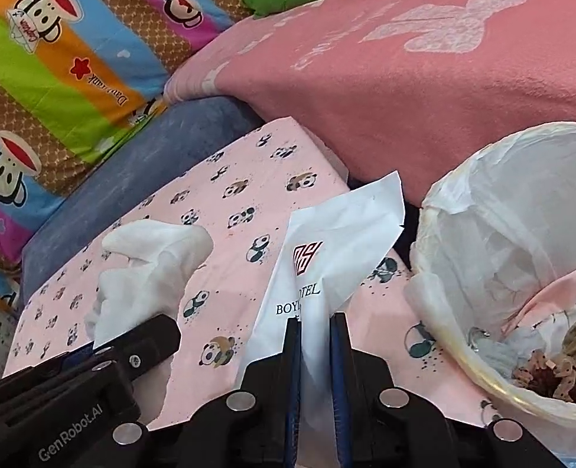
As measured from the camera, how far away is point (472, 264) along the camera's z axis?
0.282 metres

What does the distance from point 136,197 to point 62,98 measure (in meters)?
0.466

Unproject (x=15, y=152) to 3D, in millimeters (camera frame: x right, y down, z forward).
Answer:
(-786, -236, 817)

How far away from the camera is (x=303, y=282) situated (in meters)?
0.126

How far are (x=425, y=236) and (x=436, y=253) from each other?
0.015m

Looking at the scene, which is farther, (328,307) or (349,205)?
(349,205)

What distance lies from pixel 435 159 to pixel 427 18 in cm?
25.1

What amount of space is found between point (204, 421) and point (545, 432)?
17.0 cm

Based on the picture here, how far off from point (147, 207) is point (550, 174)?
54.6 cm

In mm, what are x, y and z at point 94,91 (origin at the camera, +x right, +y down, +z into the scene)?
(-580, -421, 923)

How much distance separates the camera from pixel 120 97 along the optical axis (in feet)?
3.239

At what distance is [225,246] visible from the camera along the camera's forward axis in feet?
1.225

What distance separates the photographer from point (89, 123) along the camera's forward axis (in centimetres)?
94.7

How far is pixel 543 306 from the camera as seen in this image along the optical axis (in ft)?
1.145

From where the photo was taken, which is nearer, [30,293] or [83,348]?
[83,348]

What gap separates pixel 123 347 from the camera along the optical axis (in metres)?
0.117

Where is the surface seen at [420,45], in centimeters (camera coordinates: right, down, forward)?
(16.1, -23.8, 39.4)

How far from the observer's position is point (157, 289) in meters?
0.151

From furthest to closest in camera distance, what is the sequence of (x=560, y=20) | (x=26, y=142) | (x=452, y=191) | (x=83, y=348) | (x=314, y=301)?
(x=26, y=142), (x=560, y=20), (x=452, y=191), (x=83, y=348), (x=314, y=301)

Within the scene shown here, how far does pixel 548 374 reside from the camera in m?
0.259

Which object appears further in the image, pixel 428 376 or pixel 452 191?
pixel 452 191

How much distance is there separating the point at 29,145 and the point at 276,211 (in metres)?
0.904

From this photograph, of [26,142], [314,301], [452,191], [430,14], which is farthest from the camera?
[26,142]
